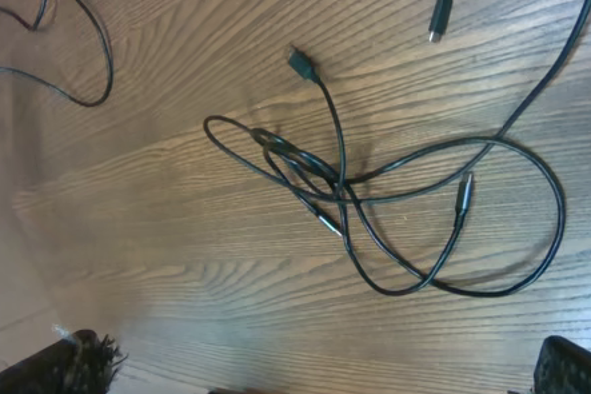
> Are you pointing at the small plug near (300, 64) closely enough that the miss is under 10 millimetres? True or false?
false
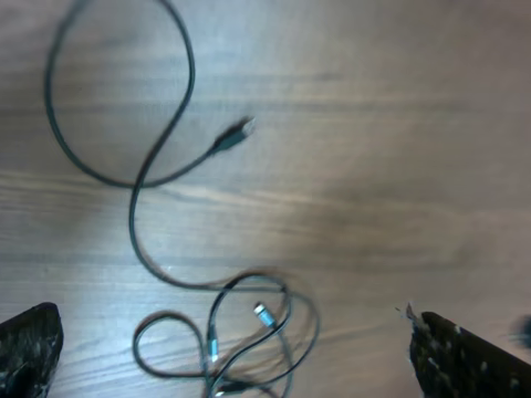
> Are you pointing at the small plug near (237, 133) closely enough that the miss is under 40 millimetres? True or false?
true
